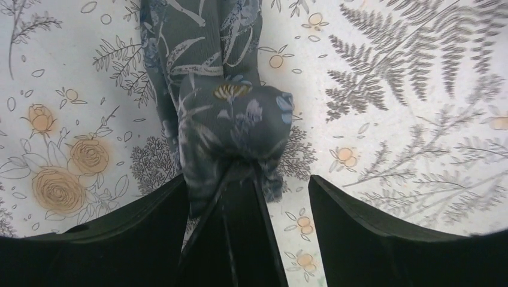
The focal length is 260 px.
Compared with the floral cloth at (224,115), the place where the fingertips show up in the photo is lower.
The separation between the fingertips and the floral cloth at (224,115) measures 47 mm.
